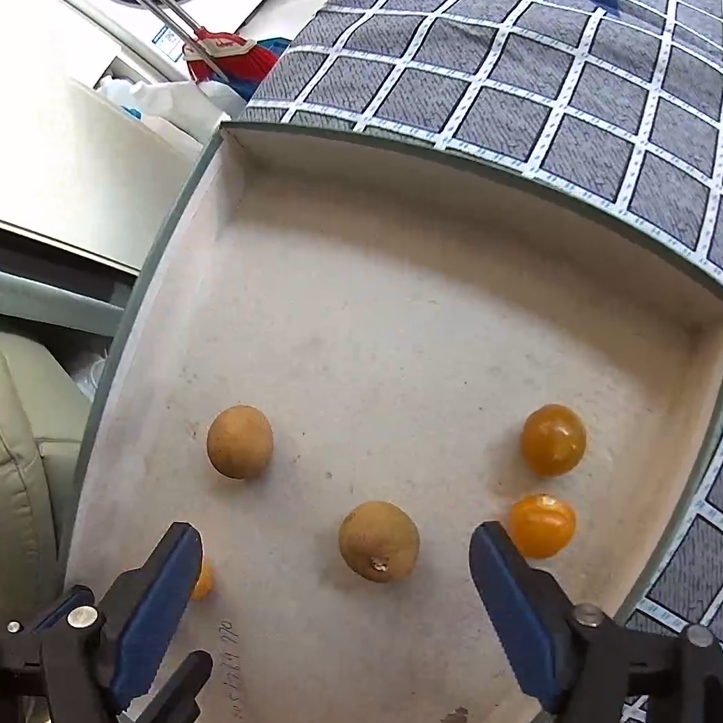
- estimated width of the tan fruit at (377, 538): 26 mm
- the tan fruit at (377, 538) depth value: 131 mm
